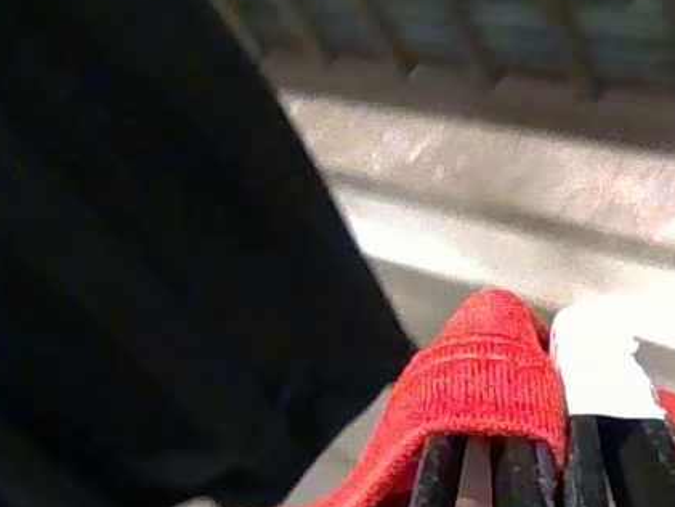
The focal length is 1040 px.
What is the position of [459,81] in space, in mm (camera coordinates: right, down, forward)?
(139, -188, 1166)

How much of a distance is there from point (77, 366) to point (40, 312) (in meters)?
0.037

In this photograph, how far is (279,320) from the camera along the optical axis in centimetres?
58.2

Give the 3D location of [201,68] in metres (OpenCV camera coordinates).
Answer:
(-0.063, -0.088, 0.526)

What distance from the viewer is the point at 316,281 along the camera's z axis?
59.0 cm

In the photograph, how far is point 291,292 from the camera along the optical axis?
1.909 ft

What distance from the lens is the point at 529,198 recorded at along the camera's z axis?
105.1cm

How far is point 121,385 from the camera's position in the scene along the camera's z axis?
1.764 feet

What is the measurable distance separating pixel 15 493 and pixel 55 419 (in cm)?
4.1

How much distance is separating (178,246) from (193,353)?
56 millimetres

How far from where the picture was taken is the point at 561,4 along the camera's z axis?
966mm

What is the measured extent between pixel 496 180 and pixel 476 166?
38 millimetres

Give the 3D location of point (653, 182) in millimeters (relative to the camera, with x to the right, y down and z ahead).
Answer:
(301, -68, 967)

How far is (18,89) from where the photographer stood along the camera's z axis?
0.472 m

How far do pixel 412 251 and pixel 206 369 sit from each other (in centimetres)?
78.2

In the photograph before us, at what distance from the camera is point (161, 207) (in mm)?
524

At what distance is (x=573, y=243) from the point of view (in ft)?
3.405
